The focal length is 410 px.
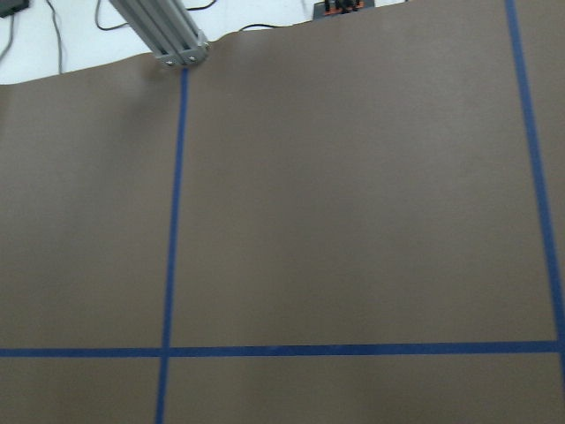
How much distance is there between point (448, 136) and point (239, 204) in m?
0.25

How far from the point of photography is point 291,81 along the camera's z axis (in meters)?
0.52

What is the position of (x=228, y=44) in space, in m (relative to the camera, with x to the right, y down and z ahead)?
(-0.076, -0.230, 0.565)

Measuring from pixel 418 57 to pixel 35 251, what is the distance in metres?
0.57

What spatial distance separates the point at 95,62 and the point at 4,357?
557mm

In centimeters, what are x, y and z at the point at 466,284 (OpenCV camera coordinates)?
(17.9, 7.2, 39.7)

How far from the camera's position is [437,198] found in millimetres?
427

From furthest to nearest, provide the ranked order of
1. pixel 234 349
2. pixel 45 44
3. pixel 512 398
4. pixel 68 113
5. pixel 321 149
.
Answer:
pixel 45 44, pixel 68 113, pixel 321 149, pixel 234 349, pixel 512 398

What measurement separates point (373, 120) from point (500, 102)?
133 mm

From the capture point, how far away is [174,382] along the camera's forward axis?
1.506 ft

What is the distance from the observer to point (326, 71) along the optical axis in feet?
1.67

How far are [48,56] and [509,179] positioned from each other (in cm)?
89.7

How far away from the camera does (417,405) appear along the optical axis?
0.38 m

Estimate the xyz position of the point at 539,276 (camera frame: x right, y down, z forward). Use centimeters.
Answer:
(24.0, 6.2, 38.0)

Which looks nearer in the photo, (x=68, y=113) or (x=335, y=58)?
(x=335, y=58)

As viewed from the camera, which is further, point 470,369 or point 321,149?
point 321,149

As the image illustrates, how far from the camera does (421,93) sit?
46.3 cm

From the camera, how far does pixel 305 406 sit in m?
0.41

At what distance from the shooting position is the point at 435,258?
0.41 metres

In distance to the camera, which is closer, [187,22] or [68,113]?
[187,22]

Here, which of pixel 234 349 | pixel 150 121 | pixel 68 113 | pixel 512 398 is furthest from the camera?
pixel 68 113

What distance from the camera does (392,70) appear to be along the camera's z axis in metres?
0.48

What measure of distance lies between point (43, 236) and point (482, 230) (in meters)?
0.56
